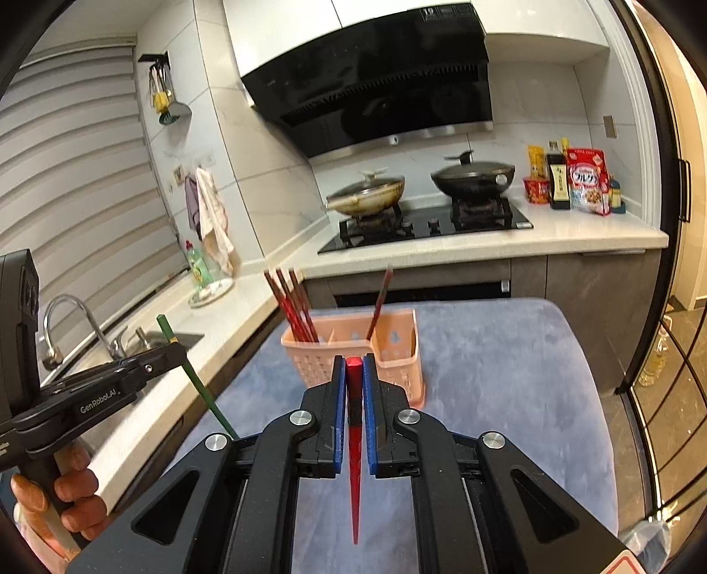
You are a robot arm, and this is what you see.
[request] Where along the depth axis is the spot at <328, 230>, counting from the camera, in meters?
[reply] 1.304 m.
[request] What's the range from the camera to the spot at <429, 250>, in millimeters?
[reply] 759 mm.
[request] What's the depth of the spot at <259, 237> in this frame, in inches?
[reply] 37.0 in.
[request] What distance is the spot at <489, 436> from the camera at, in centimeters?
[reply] 6.5 cm.
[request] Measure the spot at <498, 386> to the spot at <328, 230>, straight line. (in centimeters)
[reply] 110.0 cm.
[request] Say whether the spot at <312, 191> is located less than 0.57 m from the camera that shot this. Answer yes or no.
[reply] No.
